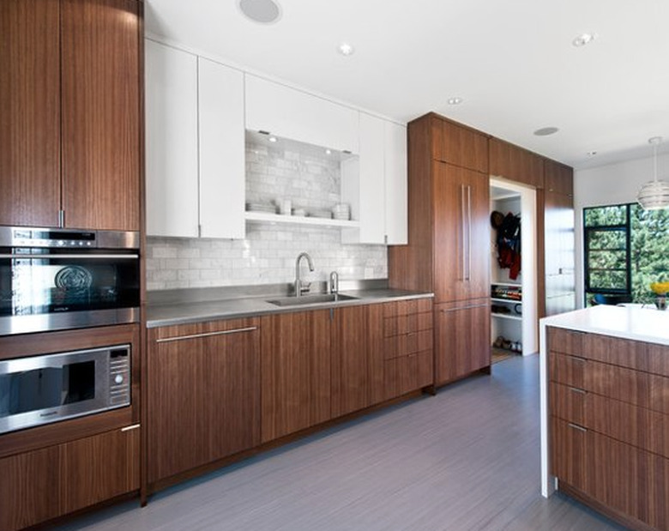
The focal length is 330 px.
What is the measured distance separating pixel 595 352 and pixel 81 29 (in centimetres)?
295

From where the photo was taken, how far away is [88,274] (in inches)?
66.4

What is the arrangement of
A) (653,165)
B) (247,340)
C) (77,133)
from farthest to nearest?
(653,165)
(247,340)
(77,133)

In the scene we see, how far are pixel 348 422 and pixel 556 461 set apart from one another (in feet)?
4.65

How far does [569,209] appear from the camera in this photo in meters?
4.93

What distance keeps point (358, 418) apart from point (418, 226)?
184cm

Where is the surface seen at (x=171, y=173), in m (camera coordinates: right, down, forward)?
(-1.05, -0.59, 2.10)

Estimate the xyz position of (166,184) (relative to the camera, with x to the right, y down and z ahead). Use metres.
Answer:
(-1.07, -0.52, 2.09)

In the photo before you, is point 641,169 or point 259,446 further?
point 641,169

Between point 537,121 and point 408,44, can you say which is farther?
point 537,121

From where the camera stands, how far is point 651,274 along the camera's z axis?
4.48 meters

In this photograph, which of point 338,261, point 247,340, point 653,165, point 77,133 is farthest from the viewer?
point 653,165

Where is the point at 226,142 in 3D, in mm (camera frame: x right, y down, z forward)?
(-758, -863, 2295)

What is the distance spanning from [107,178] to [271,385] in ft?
5.01

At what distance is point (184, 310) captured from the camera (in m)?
2.12

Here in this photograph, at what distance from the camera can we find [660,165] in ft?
14.3

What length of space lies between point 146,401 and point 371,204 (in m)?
2.30

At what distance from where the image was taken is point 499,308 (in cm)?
484

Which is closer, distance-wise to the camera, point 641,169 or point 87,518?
point 87,518

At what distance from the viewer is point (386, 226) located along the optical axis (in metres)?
3.16

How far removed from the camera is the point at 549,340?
70.6 inches

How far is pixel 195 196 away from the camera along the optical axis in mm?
2186

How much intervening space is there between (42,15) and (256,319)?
181 centimetres
